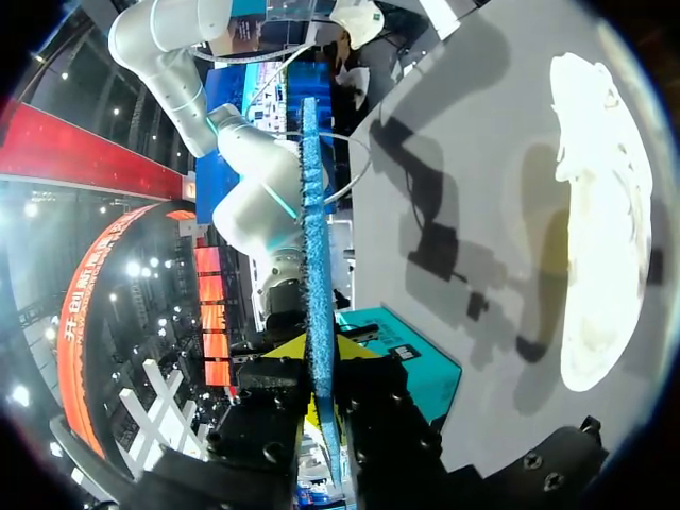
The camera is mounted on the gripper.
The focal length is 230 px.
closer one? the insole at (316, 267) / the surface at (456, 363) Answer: the insole at (316, 267)
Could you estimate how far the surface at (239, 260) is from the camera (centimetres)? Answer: 661.1 cm
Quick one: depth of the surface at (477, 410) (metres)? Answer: 0.257 m
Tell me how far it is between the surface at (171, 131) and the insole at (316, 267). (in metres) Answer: 8.012 m
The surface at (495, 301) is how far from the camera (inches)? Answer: 10.2 in
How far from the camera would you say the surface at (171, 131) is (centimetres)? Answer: 495.8 cm
